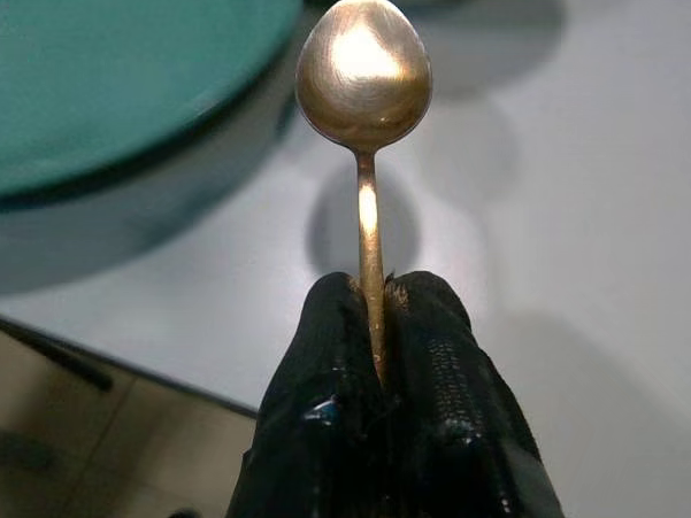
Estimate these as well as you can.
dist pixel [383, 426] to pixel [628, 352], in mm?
100 mm
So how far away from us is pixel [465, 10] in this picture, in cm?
21.7 cm
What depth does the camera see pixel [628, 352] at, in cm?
13.2 cm
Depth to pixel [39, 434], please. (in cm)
80.3 cm
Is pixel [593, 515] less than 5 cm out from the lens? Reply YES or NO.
NO
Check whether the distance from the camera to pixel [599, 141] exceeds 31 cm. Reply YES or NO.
NO
